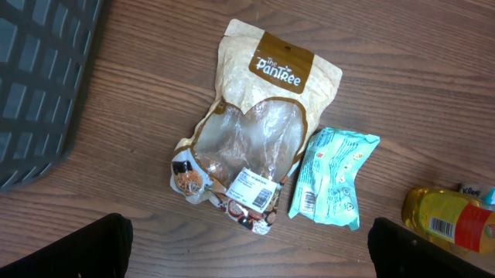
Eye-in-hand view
> Tracing a straight line with your finger from the tan Pantree pouch toward the yellow bottle located at (451, 218), do you move left or right?
right
> If the photo were rotated 90 degrees counterclockwise, would the tan Pantree pouch appear above or below the teal packet located at (339, 150)?
below
> If the image were flipped left-to-right, on which side of the teal packet located at (339, 150) would the yellow bottle located at (451, 218) be, right or left?
left
